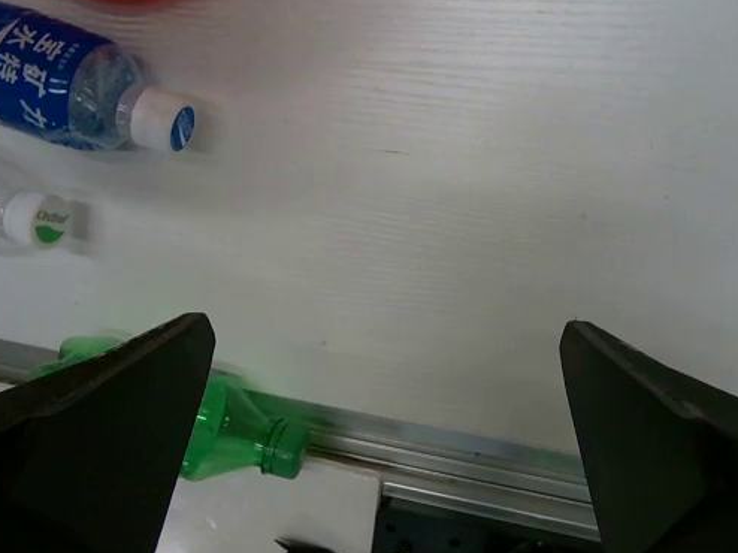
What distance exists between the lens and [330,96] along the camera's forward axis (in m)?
0.31

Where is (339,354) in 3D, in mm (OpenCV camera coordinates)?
(-16, 46, 350)

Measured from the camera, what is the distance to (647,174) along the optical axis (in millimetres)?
280

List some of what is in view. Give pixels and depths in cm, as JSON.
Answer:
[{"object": "rail", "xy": [439, 437], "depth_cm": 34.8}]

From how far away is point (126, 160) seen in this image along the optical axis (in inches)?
13.94

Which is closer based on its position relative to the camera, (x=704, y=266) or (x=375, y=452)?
(x=704, y=266)

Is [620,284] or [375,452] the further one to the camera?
[375,452]

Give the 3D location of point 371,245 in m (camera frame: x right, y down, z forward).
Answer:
(0.002, -0.018, 0.328)

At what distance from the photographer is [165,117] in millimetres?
304

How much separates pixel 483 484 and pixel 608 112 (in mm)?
223

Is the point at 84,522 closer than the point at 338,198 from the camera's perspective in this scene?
Yes

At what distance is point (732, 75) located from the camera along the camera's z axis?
0.849 feet

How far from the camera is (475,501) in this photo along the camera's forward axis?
35.4 centimetres

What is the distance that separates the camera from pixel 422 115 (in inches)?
11.87

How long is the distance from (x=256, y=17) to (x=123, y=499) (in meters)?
0.27

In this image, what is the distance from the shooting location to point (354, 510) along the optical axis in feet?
1.20

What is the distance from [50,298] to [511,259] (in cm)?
29.8

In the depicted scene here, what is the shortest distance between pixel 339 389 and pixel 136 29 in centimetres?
23.5
